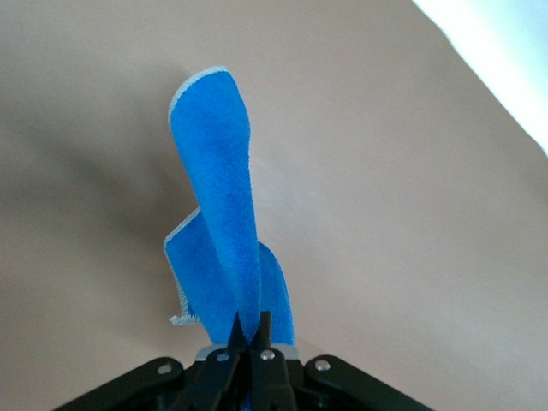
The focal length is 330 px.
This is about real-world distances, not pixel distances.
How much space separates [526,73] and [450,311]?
298mm

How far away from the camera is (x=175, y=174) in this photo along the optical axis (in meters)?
0.31

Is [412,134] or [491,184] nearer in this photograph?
[412,134]

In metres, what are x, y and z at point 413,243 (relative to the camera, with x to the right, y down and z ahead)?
(0.160, 0.043, 0.383)

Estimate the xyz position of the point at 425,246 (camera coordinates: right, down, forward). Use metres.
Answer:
(0.176, 0.046, 0.387)

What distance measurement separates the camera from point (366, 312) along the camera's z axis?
0.38 meters

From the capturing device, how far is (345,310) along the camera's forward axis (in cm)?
37.4

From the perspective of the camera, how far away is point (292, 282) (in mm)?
353

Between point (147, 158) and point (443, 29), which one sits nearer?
point (147, 158)

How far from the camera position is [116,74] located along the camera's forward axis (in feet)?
0.92

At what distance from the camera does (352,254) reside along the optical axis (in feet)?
1.20

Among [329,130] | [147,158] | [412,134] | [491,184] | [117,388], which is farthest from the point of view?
[491,184]

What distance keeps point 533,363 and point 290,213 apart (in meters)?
0.42

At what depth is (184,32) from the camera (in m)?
0.29

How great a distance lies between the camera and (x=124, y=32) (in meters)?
0.28

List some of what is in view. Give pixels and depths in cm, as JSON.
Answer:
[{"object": "cloth", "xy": [218, 213], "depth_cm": 14.7}]

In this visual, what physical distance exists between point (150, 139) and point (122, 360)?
0.705ft

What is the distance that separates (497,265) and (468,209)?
92 mm
